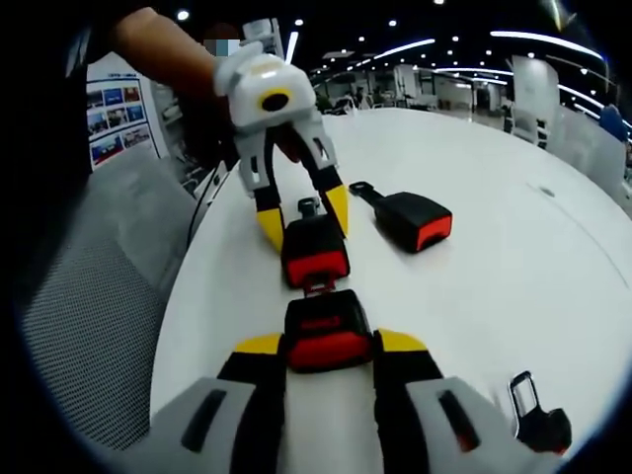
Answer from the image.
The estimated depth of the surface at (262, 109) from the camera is 13.9 centimetres.
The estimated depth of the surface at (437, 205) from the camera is 16.8 centimetres.
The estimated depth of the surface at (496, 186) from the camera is 24.1 centimetres.
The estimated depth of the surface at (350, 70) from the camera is 455.4 centimetres.
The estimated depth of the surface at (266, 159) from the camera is 18.7 centimetres.
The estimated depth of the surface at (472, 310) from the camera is 11.6 centimetres.
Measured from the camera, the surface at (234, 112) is 13.7 centimetres away.
